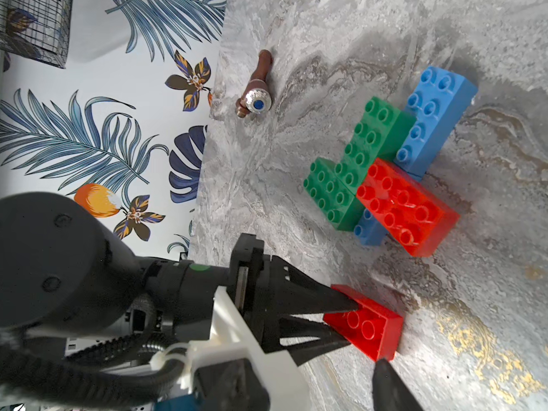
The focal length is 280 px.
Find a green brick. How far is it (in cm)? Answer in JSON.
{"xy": [341, 208], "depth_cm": 22.7}
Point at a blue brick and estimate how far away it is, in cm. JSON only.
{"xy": [438, 102], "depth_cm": 18.8}
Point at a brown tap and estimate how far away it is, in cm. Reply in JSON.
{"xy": [255, 102], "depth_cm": 40.8}
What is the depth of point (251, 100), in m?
0.404
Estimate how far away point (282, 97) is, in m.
0.401
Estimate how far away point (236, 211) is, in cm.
49.8
